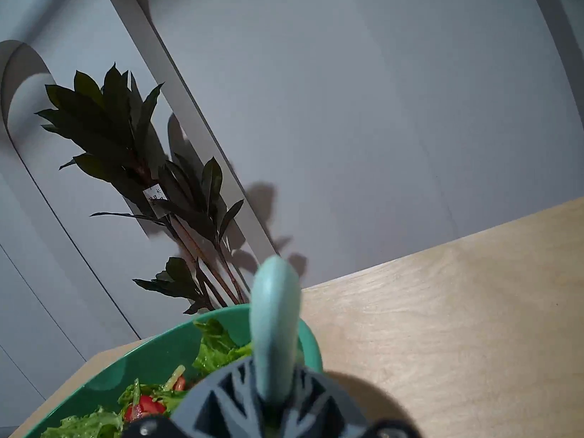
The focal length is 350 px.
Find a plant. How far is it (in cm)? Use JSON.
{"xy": [106, 121], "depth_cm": 120.4}
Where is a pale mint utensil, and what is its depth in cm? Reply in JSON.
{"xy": [280, 361], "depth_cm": 8.9}
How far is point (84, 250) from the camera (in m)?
2.192
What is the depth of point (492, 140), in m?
1.048
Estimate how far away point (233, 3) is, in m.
1.275
